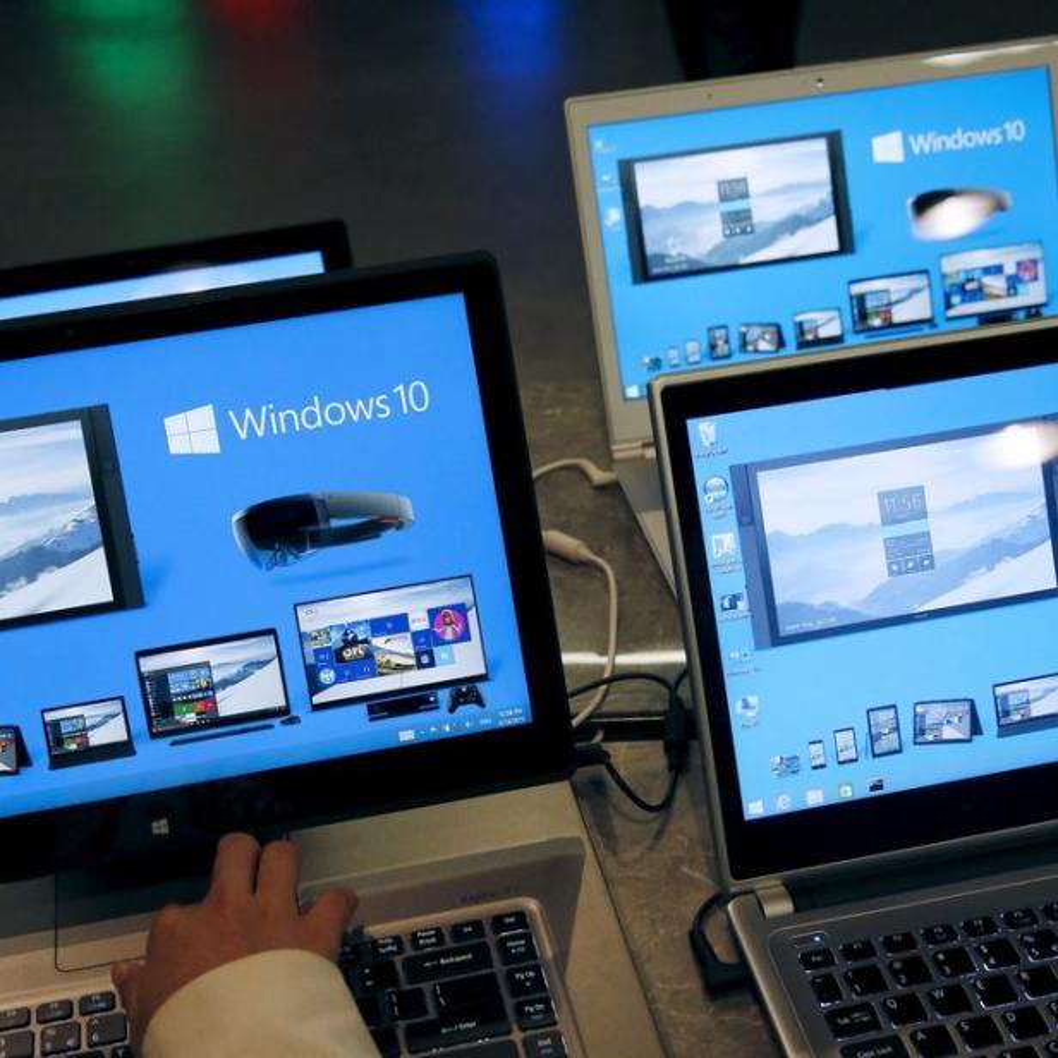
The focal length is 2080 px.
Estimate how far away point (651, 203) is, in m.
1.093
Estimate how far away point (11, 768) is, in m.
0.785
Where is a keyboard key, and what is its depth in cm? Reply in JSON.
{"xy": [459, 1027], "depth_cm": 74.5}
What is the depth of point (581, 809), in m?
0.872
